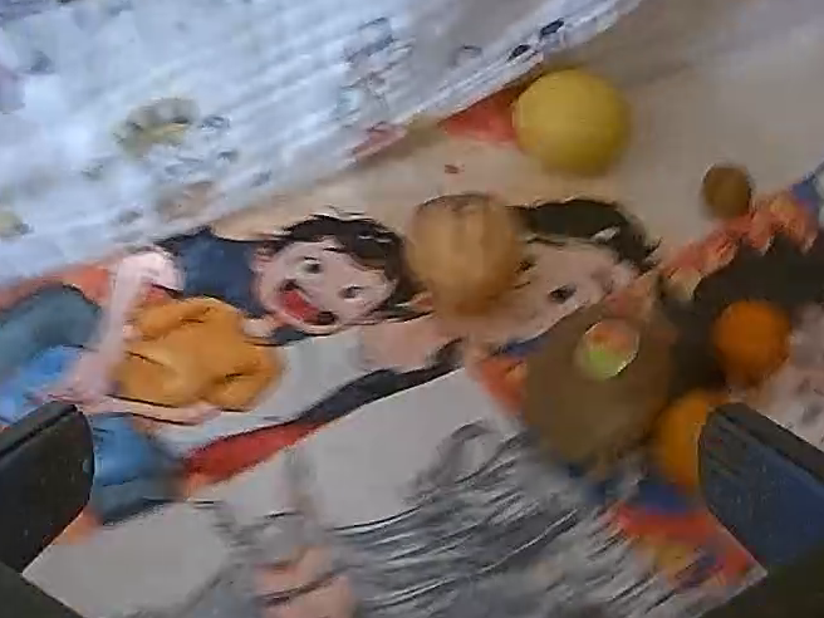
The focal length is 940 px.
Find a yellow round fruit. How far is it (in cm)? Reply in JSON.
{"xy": [569, 121], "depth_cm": 47.2}
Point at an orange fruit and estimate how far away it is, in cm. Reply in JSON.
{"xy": [750, 337], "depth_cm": 36.1}
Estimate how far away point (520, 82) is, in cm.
50.0
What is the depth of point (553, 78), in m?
0.480
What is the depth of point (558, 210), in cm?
47.2
